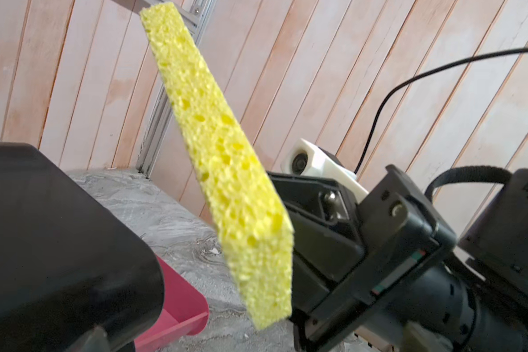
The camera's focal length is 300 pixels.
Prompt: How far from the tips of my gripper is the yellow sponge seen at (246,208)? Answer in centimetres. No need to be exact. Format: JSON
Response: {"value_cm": 5}

